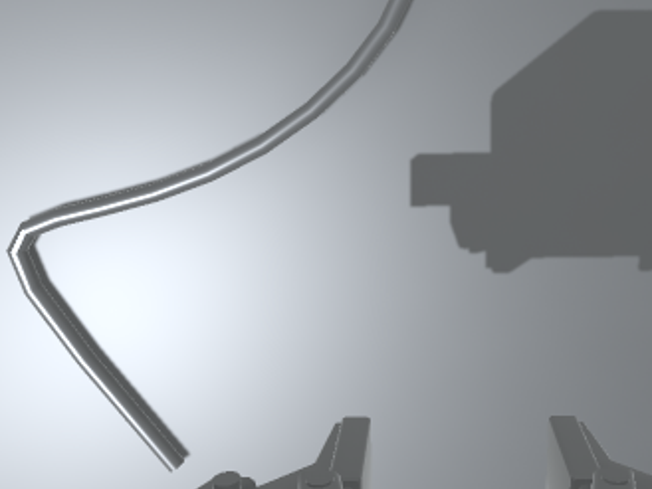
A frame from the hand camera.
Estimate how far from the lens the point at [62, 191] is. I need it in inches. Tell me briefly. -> 8.8 in, roughly.
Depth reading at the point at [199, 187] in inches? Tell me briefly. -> Depth: 8.7 in.
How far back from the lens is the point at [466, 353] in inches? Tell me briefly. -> Estimated at 8.8 in.
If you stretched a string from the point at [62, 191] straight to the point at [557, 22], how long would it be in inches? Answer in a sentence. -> That's roughly 5.9 in.
